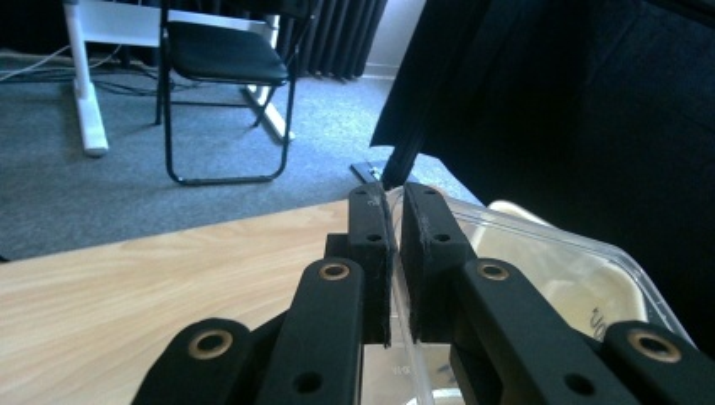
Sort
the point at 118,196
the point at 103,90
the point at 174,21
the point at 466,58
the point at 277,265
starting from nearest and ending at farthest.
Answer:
the point at 277,265, the point at 118,196, the point at 174,21, the point at 466,58, the point at 103,90

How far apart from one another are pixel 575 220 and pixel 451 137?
0.624 m

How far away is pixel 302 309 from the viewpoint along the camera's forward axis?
0.062 metres

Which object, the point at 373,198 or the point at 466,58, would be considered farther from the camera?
the point at 466,58

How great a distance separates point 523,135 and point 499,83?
0.229 metres

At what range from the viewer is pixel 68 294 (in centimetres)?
31.8

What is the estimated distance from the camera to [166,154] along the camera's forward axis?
122.9 cm

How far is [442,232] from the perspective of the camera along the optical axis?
0.274 ft

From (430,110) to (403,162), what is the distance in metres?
0.263

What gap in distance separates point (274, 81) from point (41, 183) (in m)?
0.795

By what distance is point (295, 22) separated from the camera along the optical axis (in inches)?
79.46

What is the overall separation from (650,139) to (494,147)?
51.0cm

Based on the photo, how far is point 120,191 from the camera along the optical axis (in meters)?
1.204

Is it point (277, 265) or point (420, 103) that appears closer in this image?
point (277, 265)

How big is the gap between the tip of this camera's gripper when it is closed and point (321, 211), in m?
0.392

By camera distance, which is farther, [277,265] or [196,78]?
[196,78]

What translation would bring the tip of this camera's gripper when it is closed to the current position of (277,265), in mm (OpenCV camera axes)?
(-100, 63, 298)

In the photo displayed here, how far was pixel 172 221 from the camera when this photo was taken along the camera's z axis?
118.2 cm

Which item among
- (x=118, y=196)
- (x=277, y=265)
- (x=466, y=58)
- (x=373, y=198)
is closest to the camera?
(x=373, y=198)

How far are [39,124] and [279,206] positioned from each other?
912 millimetres

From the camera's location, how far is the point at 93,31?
134.8cm

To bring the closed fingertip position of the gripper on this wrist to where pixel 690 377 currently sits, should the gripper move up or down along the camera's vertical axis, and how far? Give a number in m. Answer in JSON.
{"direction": "down", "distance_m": 0.016}

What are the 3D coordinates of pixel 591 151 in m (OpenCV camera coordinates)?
(0.746, -0.166, 1.163)

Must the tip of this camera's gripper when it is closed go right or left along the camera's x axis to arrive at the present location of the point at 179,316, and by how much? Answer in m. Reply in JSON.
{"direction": "left", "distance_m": 0.173}

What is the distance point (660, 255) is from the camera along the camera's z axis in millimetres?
1043

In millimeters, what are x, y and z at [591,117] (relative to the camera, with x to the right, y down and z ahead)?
(740, -272, 1153)

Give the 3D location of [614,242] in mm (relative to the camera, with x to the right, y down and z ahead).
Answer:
(802, 122, 1134)
